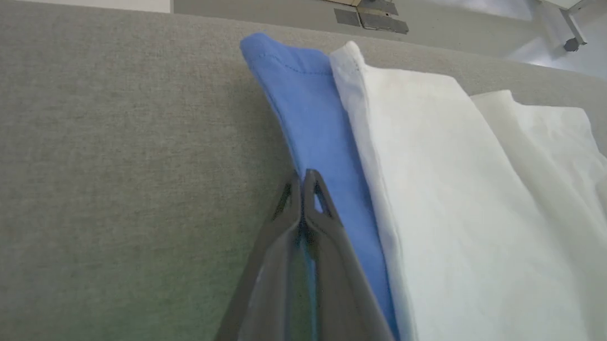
estimated depth of the spot at (248, 80)	14 centimeters
Euclidean distance the spot at (248, 80) to the spot at (102, 225)	10 centimeters
sensor-to-spot at (133, 116) distance	12 centimeters
the spot at (593, 278) z-depth	19 centimeters
more distant of the spot at (459, 217) / the spot at (102, 225)	the spot at (459, 217)
est. distance the spot at (116, 337) to the spot at (217, 223)	5 centimeters
the spot at (217, 223) z-depth	11 centimeters
